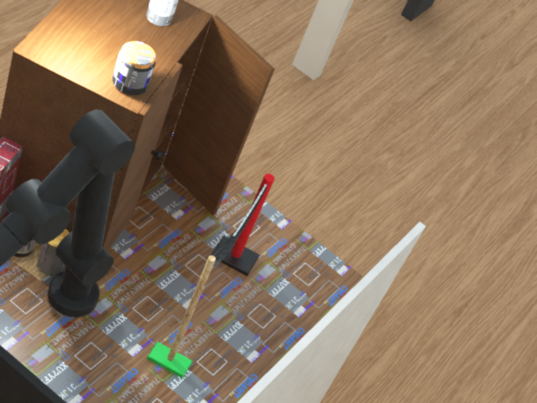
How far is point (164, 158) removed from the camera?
10.854 feet

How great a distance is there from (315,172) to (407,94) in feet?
2.321

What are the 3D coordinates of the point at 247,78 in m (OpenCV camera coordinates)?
(-0.051, -0.305, 2.945)

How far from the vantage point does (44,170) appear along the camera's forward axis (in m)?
2.857

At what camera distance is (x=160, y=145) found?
327.9 centimetres

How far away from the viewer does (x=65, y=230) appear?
291.0 centimetres

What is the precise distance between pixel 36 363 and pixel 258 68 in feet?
2.905

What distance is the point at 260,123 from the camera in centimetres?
448.8

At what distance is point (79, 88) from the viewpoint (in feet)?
8.692

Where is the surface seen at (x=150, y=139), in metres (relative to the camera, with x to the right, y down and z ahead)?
(-0.285, -0.149, 2.866)

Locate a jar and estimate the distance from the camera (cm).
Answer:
(134, 68), 261.0 cm

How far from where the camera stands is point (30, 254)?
9.788 ft

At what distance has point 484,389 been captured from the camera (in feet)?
12.927

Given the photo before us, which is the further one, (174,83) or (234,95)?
(234,95)

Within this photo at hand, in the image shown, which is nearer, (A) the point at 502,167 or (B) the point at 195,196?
(B) the point at 195,196

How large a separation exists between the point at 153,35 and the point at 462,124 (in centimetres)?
228.9

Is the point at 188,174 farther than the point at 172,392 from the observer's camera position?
Yes

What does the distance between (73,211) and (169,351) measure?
41.4cm
